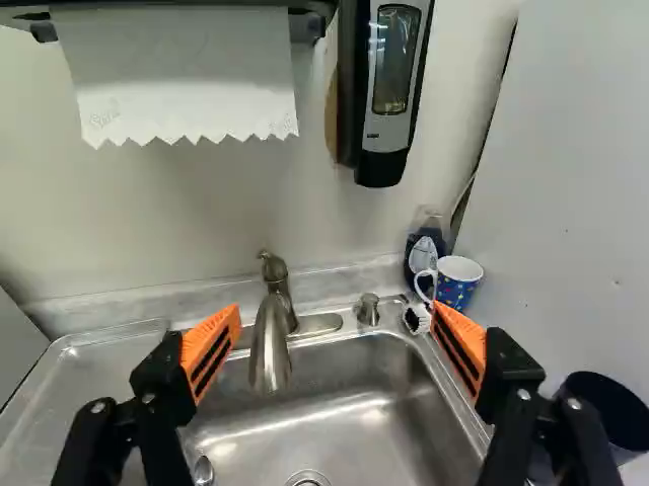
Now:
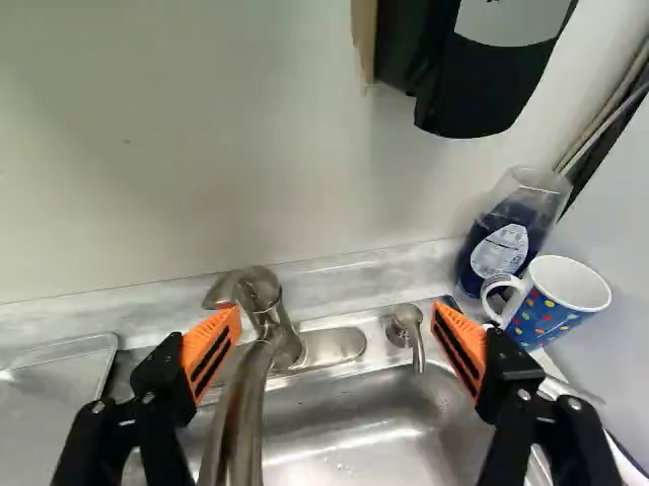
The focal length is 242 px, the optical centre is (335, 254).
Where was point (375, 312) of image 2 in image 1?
[350, 305]
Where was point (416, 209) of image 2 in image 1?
[371, 231]
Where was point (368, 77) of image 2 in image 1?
[335, 160]
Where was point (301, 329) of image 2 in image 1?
[297, 315]
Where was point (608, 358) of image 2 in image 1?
[494, 316]
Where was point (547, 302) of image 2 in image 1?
[445, 279]
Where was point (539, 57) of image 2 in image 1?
[401, 155]
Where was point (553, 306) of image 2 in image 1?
[449, 281]
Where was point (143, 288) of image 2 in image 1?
[191, 283]
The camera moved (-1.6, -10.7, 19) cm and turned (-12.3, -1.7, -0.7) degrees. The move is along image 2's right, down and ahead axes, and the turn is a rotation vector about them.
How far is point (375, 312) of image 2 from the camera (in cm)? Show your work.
Same point in image 1: (350, 305)
Lens distortion: small
With the camera's turn undone = (350, 305) rotated by (12.3, 1.7, 0.7) degrees = (357, 253)
Shift in y = 253 - 312 = -59 px
Pixels from centre = 253 - 254 = -1 px
Depth = (focal length * move down - pixels from centre * move ahead) / shift = (242 * (-10.7) - (-1) * 19) / (-59) = (-2589.4 - (-19)) / (-59) = -2570.4 / (-59) = 43.6 cm
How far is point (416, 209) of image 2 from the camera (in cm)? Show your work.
Same point in image 1: (371, 231)
Lens distortion: small
With the camera's turn undone = (371, 231) rotated by (12.3, 1.7, 0.7) degrees = (381, 177)
Shift in x = 381 - 416 = -35 px
Pixels from centre = 381 - 335 = 46 px
Depth = (focal length * move right - pixels from centre * move ahead) / shift = (242 * (-1.6) - 46 * 19) / (-35) = (-387.2 - 874) / (-35) = -1261.2 / (-35) = 36.0 cm
